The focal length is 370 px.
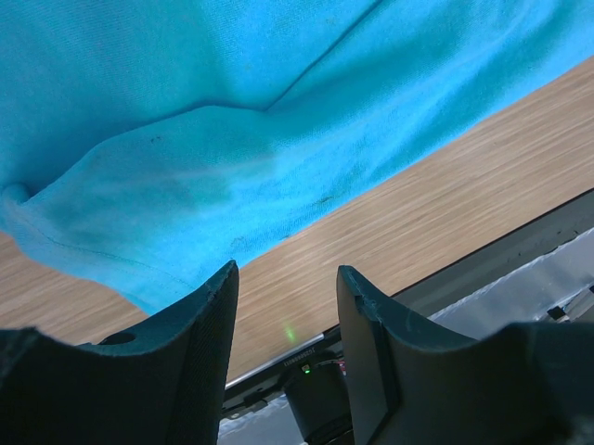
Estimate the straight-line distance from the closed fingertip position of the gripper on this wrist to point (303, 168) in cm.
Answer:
5.2

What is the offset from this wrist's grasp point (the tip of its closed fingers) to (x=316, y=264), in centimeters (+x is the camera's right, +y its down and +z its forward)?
(1.7, 1.0, 10.7)

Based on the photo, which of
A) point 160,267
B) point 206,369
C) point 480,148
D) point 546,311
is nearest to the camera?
point 206,369

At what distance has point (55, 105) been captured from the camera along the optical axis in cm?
11.5

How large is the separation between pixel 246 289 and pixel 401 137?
0.443 feet

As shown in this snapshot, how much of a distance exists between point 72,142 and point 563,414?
0.145m

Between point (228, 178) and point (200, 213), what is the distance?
2.3cm

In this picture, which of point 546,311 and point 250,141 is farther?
point 546,311

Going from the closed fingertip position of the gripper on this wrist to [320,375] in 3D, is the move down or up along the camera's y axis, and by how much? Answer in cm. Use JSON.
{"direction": "down", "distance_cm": 12.7}

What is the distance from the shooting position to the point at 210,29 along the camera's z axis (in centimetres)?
11.8

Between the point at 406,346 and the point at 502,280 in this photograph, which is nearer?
the point at 406,346

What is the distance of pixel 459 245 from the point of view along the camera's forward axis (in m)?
0.341

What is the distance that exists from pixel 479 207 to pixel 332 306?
14.8cm

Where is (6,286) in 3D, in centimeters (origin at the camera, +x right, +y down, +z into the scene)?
(-12.8, 2.7, 15.8)

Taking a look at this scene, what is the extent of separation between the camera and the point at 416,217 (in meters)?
0.267

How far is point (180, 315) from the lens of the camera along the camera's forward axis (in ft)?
0.296

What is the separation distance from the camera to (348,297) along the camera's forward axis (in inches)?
4.33

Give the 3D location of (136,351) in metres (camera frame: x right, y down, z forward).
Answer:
(-0.027, 0.021, 0.060)

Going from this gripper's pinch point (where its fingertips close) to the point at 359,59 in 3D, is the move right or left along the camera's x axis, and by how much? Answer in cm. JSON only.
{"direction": "right", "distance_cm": 2.9}

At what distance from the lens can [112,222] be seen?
0.142 m

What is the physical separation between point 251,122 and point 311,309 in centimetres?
19.6

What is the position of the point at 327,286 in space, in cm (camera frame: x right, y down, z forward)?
(2.3, 4.8, 28.7)

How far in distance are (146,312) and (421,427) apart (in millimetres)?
172

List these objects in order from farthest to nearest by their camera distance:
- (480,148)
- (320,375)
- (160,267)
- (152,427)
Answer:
(320,375) > (480,148) > (160,267) > (152,427)

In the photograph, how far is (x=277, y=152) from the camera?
0.503 feet

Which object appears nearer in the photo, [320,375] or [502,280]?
[320,375]

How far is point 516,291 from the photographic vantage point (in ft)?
1.788
